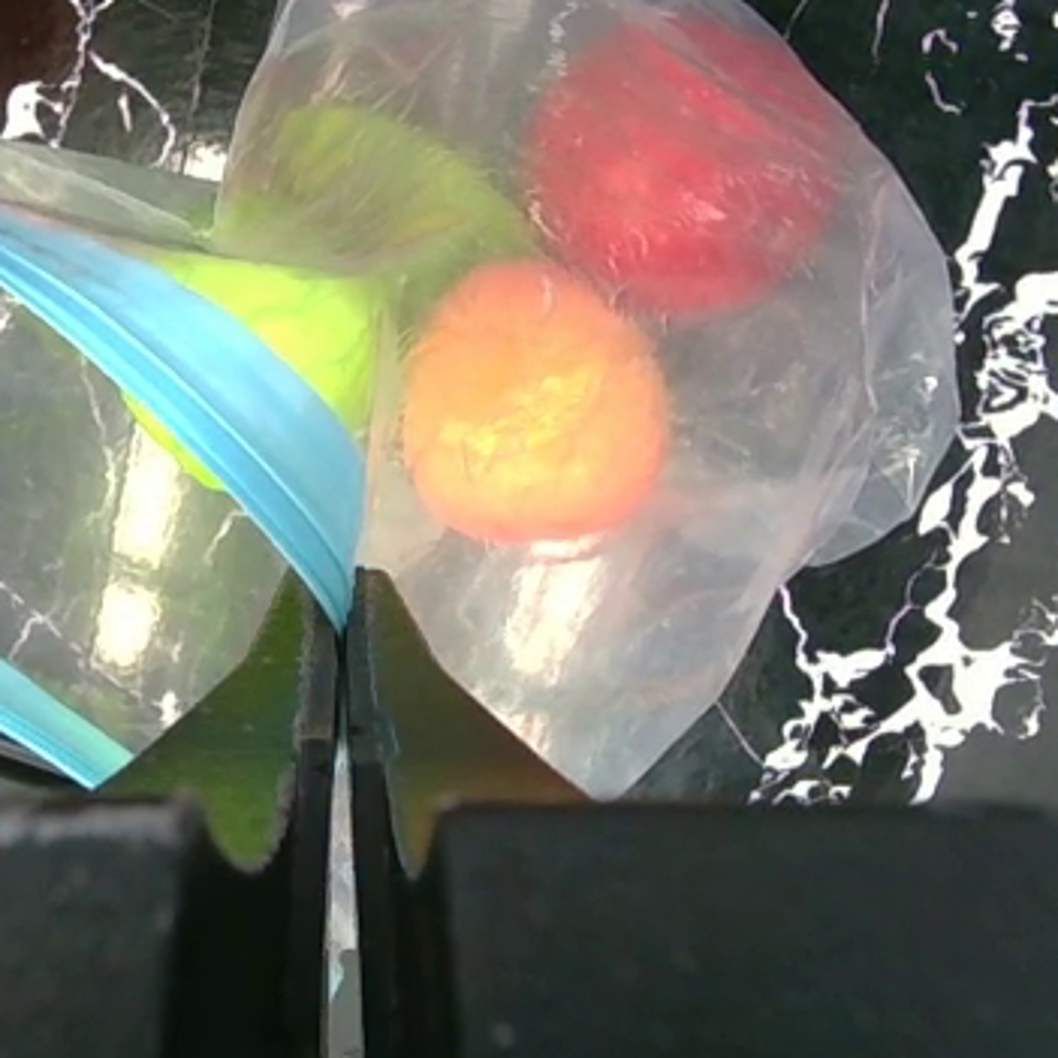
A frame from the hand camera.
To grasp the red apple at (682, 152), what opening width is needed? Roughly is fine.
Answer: ~0.08 metres
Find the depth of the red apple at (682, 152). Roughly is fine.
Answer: ~0.31 metres
